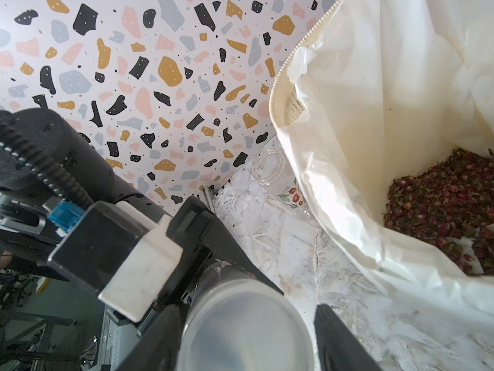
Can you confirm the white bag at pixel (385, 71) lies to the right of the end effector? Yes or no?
Yes.
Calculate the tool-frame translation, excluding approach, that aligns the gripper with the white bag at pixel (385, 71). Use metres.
The sideways and vertical offset from the gripper's axis to the white bag at pixel (385, 71) is 0.148 metres right and 0.081 metres up.
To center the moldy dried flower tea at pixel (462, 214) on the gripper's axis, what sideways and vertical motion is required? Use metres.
It's 0.287 metres right and 0.081 metres down in the gripper's frame.
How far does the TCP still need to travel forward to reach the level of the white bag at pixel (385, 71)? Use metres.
Approximately 0.212 metres.
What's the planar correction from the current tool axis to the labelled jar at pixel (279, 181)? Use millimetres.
The sideways and vertical offset from the gripper's axis to the labelled jar at pixel (279, 181) is 52 millimetres right and 79 millimetres down.
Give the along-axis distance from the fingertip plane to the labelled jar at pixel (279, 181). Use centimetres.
I'd say 28.9 centimetres.
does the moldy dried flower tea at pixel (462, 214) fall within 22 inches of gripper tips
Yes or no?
Yes.
